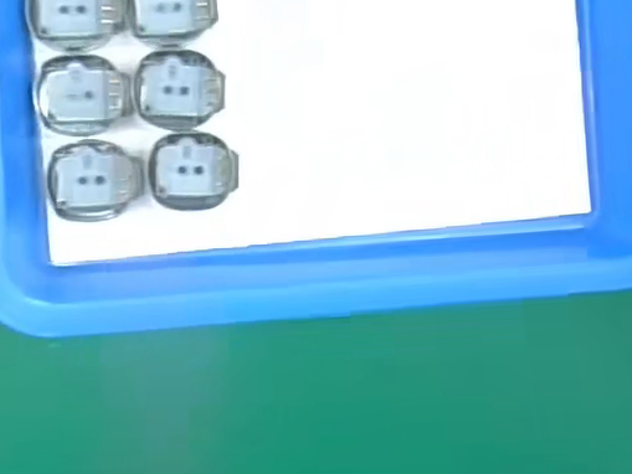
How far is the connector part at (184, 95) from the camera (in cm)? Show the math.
Opposite edges: (133, 90), (224, 90)
Real size ≈ 2.8 cm
Size in pixels = 224 - 133 = 91 px
Focal length ≈ 760 px
Depth = focal length · real size / size in pixels = 760 · 2.8 / 91 = 23.4 cm
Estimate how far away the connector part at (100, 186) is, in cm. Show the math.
Opposite edges: (47, 181), (143, 181)
Real size ≈ 3.0 cm
Size in pixels = 143 - 47 = 96 px
Depth = focal length · real size / size in pixels = 760 · 3.0 / 96 = 23.8 cm
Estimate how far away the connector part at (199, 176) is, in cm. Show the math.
Opposite edges: (148, 171), (238, 171)
Real size ≈ 2.8 cm
Size in pixels = 238 - 148 = 90 px
Depth = focal length · real size / size in pixels = 760 · 2.8 / 90 = 23.6 cm
